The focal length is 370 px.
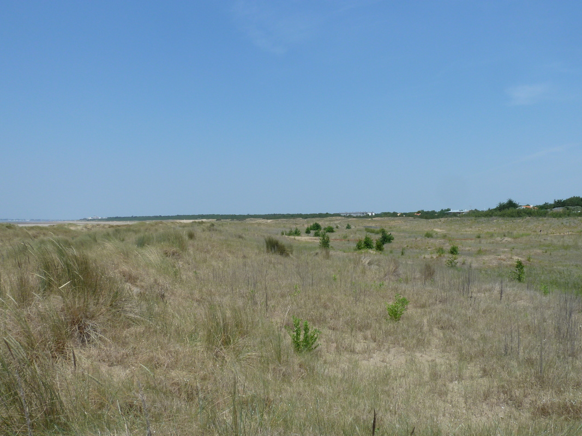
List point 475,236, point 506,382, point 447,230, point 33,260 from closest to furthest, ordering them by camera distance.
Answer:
point 506,382 → point 33,260 → point 475,236 → point 447,230

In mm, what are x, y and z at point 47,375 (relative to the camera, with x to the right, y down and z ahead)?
(-1948, 1261, 3015)

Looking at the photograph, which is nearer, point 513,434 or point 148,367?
point 513,434

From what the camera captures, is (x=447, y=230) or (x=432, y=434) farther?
(x=447, y=230)

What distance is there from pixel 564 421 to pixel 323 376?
2308mm

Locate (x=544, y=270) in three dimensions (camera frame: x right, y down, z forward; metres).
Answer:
(12.84, 2.66, 18.52)

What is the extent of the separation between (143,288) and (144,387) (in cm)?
427

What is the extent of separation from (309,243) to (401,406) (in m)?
24.1

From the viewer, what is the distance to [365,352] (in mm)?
5435

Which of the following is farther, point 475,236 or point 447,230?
point 447,230

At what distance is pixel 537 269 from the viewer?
18.8 m

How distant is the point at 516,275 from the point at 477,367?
12034 millimetres

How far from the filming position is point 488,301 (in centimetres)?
879

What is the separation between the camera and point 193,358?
4.09 m

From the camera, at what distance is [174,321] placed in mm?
5087

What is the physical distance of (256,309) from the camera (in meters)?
6.65

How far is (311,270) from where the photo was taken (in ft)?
37.8

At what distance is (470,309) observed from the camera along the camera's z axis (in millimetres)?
7803

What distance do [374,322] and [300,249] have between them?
1410 cm

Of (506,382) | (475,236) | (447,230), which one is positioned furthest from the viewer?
(447,230)

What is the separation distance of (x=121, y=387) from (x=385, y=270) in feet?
35.4

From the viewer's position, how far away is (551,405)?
146 inches

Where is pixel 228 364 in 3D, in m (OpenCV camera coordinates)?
(-0.68, 1.60, 4.04)
